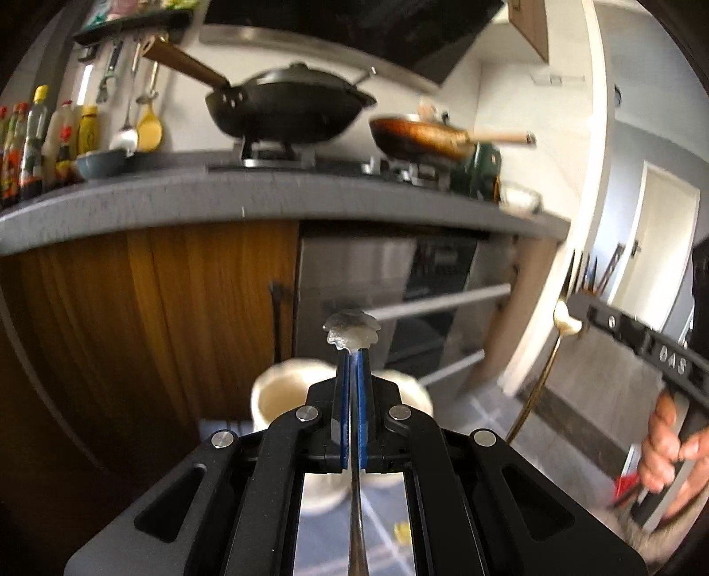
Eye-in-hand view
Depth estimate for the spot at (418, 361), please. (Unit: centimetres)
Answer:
63
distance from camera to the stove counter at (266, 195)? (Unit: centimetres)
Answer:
26
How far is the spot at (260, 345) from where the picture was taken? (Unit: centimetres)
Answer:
38
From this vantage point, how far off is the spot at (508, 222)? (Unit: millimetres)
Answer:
519
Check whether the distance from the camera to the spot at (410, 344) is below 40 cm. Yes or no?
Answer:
No
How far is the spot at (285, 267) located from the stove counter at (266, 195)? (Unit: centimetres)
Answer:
11
